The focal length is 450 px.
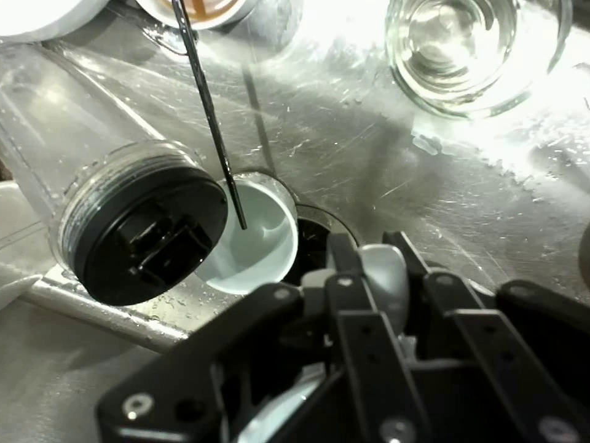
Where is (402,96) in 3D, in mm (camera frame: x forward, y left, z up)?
(350, -83, 96)

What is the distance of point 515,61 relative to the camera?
29.9 centimetres

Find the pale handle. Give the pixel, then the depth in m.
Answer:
(387, 283), 0.139 m

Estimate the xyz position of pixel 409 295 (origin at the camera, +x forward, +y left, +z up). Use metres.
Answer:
(0.140, -0.035, -0.023)

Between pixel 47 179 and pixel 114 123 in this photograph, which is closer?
pixel 47 179

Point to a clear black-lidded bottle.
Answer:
(60, 130)

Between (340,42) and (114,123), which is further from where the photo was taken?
(340,42)

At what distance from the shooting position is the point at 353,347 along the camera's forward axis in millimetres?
89

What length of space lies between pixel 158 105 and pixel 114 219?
181 mm

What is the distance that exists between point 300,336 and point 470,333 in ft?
0.144

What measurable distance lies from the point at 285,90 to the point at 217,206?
13.2cm

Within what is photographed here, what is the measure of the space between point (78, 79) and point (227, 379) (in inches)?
11.10

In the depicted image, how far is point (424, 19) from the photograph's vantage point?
0.321 metres

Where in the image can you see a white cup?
(257, 259)

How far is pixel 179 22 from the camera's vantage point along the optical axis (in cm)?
27.4

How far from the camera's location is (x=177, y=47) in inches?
14.12

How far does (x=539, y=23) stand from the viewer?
0.974ft

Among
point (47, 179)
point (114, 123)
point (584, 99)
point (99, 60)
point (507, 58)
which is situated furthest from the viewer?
point (99, 60)

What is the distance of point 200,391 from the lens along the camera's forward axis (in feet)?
0.274

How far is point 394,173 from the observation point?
37.0cm
